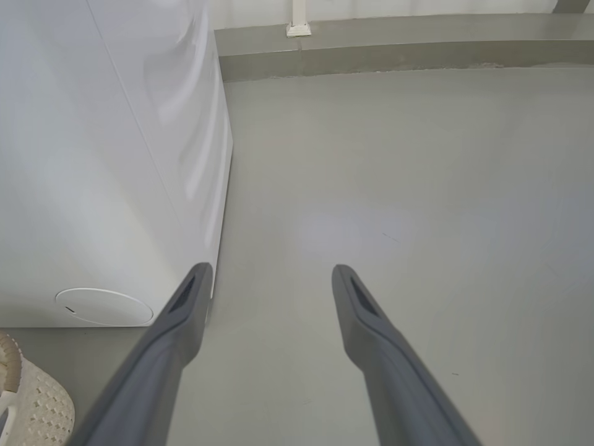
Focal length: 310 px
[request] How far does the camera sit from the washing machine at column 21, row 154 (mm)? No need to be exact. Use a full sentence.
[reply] Judging by eye, the washing machine at column 21, row 154 is 158 mm from the camera.
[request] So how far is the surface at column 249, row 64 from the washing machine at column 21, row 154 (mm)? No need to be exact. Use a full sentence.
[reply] In the real scene, the surface at column 249, row 64 and the washing machine at column 21, row 154 are separated by 760 mm, point to point.
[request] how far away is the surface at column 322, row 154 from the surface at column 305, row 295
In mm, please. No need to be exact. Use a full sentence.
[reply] The distance of the surface at column 305, row 295 from the surface at column 322, row 154 is about 315 mm.
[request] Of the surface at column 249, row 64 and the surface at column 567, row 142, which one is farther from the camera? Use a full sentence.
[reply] In this photo, of the surface at column 567, row 142 and the surface at column 249, row 64, the more distant one is the surface at column 249, row 64.
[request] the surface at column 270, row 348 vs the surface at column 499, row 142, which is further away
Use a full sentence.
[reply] Comparing how far the surface at column 270, row 348 and the surface at column 499, row 142 are from the camera, the farther is the surface at column 499, row 142.
